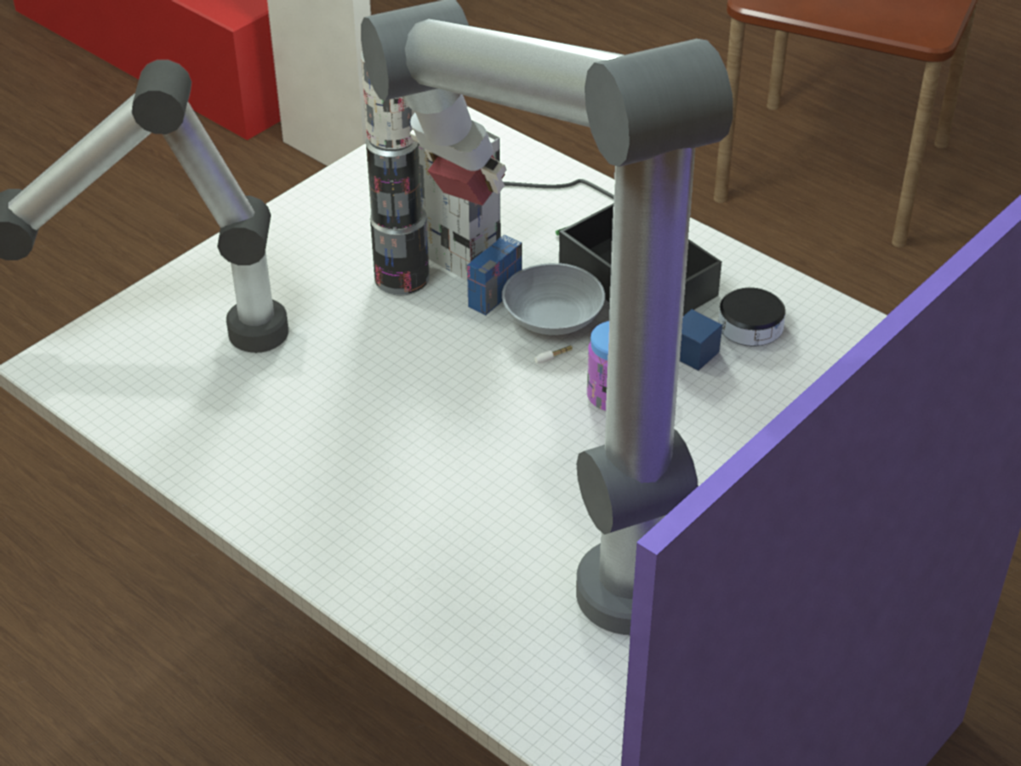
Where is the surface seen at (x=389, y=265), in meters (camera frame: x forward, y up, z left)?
(2.194, 0.154, 0.158)

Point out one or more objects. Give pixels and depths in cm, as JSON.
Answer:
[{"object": "block", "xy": [699, 340], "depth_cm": 209.3}, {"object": "can", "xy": [751, 317], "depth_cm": 214.4}]

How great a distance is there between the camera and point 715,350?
2.134 m

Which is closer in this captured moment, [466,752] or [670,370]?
[670,370]

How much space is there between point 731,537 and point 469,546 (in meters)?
0.528

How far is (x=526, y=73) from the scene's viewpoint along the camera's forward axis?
154.0 cm

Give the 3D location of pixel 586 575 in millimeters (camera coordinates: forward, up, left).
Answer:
(1826, -210, -83)

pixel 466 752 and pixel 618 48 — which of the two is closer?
pixel 466 752

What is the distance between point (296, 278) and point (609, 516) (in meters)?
0.744

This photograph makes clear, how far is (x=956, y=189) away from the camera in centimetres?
354.6

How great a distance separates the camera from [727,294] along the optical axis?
7.150 ft

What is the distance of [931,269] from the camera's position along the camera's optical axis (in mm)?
3348

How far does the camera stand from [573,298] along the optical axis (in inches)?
87.30

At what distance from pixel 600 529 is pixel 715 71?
53.2 centimetres

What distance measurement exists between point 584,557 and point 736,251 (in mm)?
629

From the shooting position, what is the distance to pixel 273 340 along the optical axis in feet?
7.018

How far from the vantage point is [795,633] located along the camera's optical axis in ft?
5.572

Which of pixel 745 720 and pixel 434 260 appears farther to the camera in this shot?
pixel 434 260
